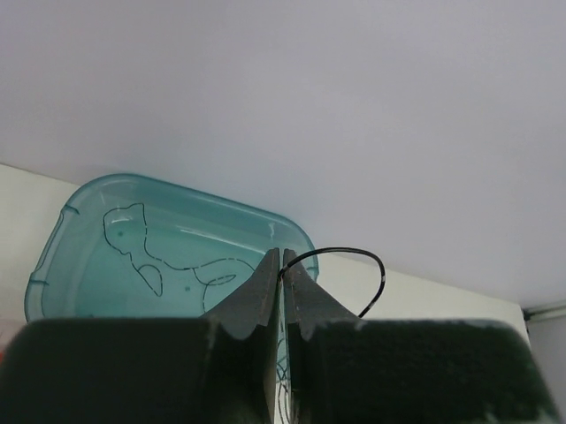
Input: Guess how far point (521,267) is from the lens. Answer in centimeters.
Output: Point (521,267) lies at roughly 65.8cm from the camera.
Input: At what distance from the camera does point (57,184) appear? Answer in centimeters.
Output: The distance from the camera to point (57,184) is 53.9cm.
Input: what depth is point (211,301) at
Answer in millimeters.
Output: The range from the camera to point (211,301) is 538mm.
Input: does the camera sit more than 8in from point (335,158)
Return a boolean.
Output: true
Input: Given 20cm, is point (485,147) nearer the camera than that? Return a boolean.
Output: false
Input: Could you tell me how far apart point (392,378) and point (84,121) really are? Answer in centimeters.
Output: Going straight from point (392,378) to point (84,121) covers 48.7cm.
